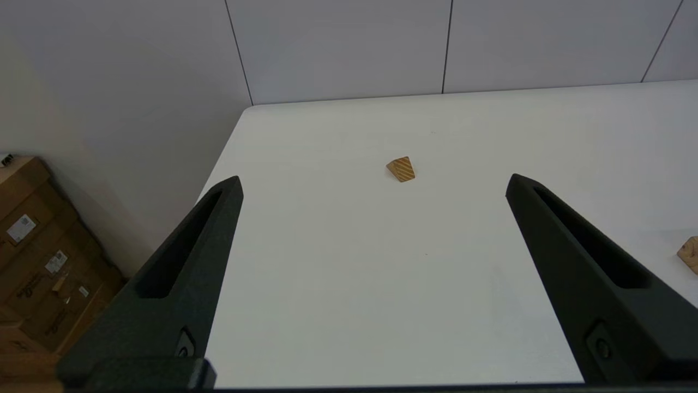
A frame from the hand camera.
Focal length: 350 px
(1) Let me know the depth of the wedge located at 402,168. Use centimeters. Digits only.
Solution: 52.7
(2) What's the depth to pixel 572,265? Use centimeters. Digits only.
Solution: 8.5
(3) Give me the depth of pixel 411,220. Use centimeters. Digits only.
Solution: 45.3
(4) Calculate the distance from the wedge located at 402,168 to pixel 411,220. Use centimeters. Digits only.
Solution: 10.5
